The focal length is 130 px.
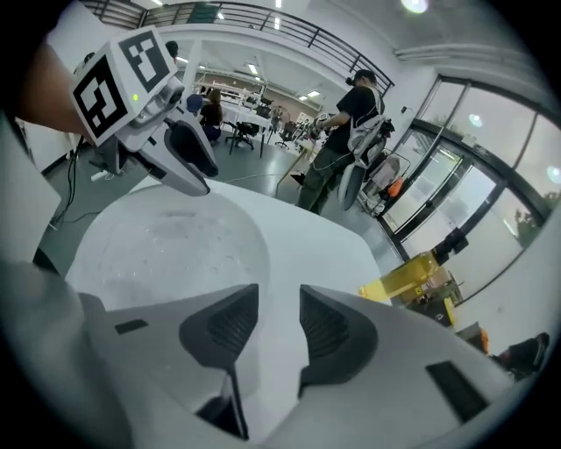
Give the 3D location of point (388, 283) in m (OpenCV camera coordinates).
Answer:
(0.178, 0.103, 0.172)

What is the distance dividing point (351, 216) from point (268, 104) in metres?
2.835

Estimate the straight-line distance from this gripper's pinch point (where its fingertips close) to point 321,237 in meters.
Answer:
0.210

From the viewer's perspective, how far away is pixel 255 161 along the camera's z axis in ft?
7.009

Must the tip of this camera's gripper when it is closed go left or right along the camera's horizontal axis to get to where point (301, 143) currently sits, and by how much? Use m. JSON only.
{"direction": "right", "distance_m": 0.236}

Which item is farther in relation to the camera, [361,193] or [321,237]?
[361,193]

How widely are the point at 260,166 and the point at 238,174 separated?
0.560 m

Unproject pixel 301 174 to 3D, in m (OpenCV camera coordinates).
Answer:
(0.274, -0.613, 1.678)

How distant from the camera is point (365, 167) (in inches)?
38.43

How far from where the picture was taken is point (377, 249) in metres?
1.936

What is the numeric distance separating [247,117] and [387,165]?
9.726 ft

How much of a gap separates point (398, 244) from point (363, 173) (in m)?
2.323

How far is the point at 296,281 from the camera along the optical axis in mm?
198

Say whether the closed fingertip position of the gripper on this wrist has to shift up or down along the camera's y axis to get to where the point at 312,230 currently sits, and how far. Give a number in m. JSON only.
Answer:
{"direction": "up", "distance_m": 0.033}

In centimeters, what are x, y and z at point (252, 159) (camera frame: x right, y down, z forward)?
(-49.7, -109.7, 217.7)

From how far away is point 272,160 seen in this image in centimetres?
248.3

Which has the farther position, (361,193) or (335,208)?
(361,193)

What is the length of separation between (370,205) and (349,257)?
3.178 metres

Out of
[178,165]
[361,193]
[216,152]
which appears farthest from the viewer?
[361,193]

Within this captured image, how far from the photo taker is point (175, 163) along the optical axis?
125 mm

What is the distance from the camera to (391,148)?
2.546 m

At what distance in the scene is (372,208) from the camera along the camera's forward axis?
2696 mm

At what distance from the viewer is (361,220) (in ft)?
7.763

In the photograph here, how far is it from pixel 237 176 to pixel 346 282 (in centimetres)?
173.3

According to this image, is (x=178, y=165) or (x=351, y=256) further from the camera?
(x=351, y=256)

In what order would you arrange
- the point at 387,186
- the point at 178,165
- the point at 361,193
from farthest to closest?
1. the point at 361,193
2. the point at 387,186
3. the point at 178,165

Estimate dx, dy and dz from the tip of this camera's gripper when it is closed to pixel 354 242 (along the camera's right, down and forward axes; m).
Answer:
(0.207, 0.004, 0.224)
